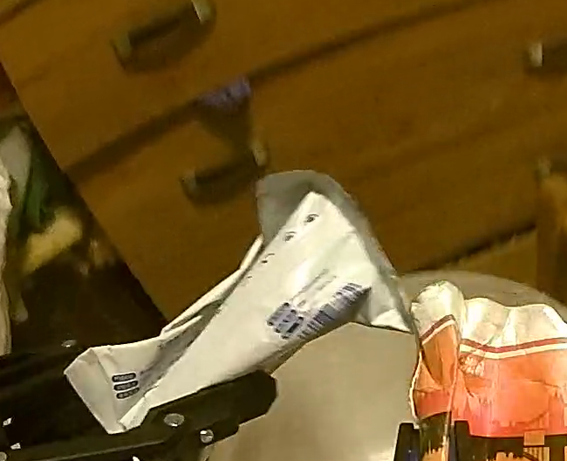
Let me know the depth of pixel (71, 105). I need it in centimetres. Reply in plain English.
Somewhere near 51.8 cm.
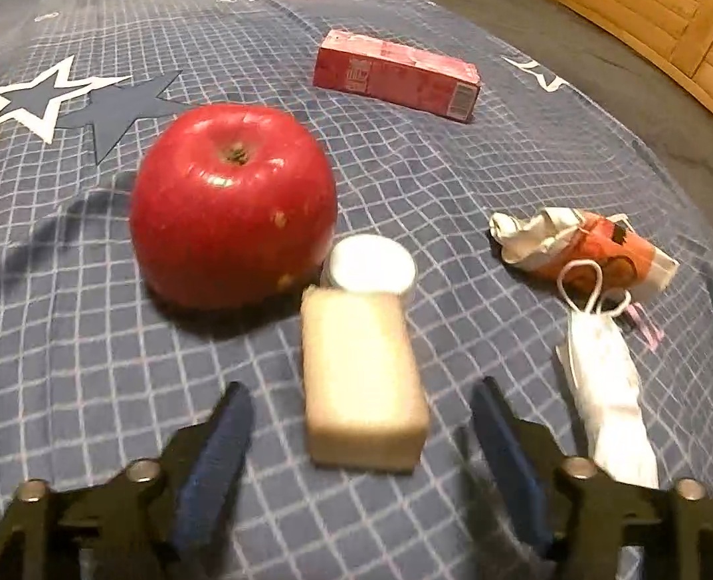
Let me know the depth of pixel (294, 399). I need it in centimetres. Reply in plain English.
Somewhere near 12.3 cm.
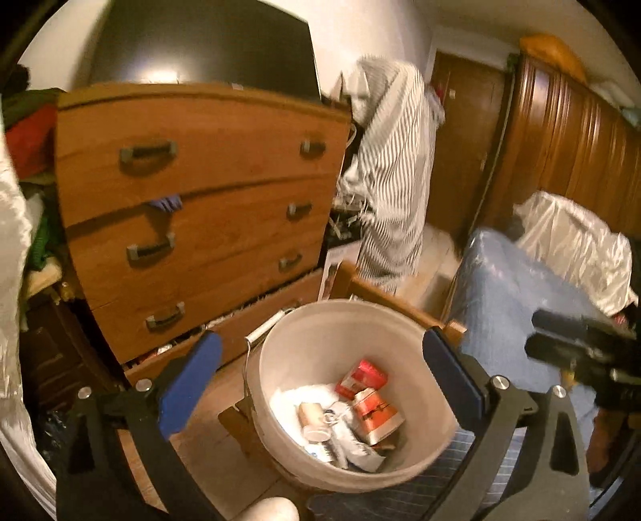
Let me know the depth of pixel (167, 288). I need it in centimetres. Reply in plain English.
Somewhere near 45.9 cm.
